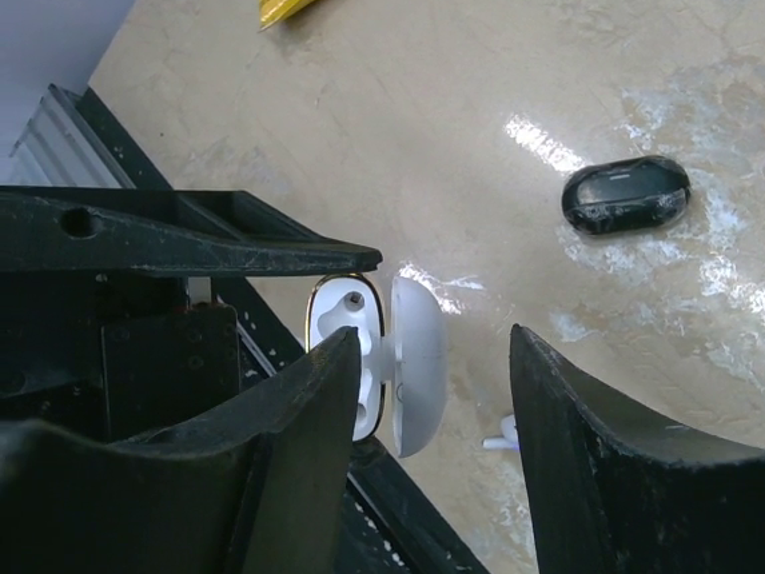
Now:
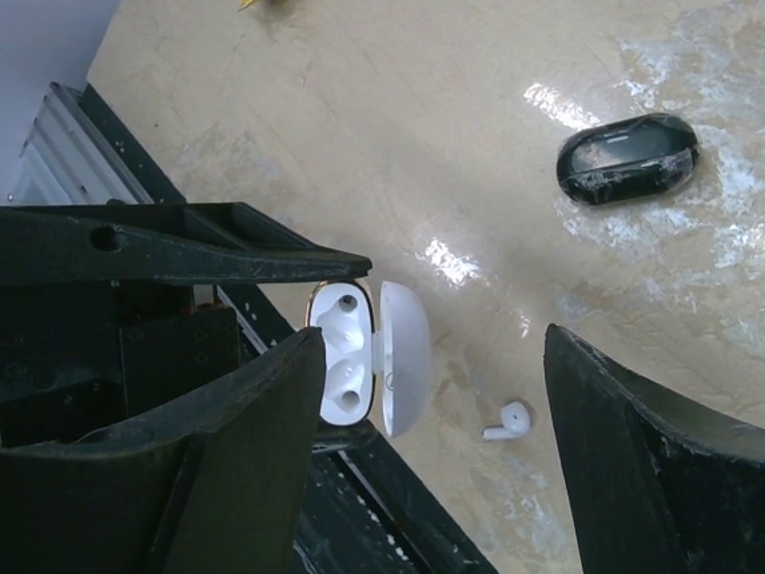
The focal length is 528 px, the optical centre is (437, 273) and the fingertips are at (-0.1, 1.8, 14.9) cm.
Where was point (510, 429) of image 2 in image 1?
[510, 439]
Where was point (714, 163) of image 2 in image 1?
[703, 203]
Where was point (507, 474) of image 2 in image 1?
[505, 482]
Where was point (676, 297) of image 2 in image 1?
[666, 320]
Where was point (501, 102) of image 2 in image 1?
[510, 135]
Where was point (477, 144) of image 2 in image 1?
[486, 173]
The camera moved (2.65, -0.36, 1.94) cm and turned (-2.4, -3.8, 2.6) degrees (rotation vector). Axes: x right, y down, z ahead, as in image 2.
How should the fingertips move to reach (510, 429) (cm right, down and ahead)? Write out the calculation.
Match in image 1: (510, 439)
Lens distortion: small
Corrected for the turn = (510, 439) rotated by (2.4, 3.8, -2.6) degrees = (552, 413)
Parallax in x = 552 - 510 = 42 px
Pixels from centre = 552 - 437 = 115 px
Depth = (focal length * move right - pixels from centre * move ahead) / parallax = (528 * 2.65 - 115 * 1.94) / 42 = (1399.2 - 223.1) / 42 = 1176.1 / 42 = 28.0 cm
Right of the camera = (x - centre x) * depth / focal length = (510 - 437) * 28.0 / 528 = 3.9 cm
Down from the camera = (y - centre y) * depth / focal length = (429 - 273) * 28.0 / 528 = 8.3 cm
From the fingertips = (right, down, depth) - fingertips = (3.9, 8.3, 28.0) - (-0.1, 1.8, 14.9) = (4.0, 6.5, 13.1) cm
Is that point where the fingertips would close? no
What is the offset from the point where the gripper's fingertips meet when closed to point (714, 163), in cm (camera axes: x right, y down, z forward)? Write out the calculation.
Match in image 1: (703, 203)
Lens distortion: small
Corrected for the turn = (703, 203) rotated by (2.4, 3.8, -2.6) degrees = (746, 164)
Parallax in x = 746 - 714 = 32 px
Pixels from centre = 746 - 437 = 309 px
Depth = (focal length * move right - pixels from centre * move ahead) / parallax = (528 * 2.65 - 309 * 1.94) / 32 = (1399.2 - 599.46) / 32 = 799.74 / 32 = 25.0 cm
Right of the camera ~ 13.3 cm
Down from the camera ~ -5.3 cm
From the fingertips = (right, down, depth) - fingertips = (13.3, -5.3, 25.0) - (-0.1, 1.8, 14.9) = (13.4, -7.1, 10.1) cm
Is that point where the fingertips would close? no
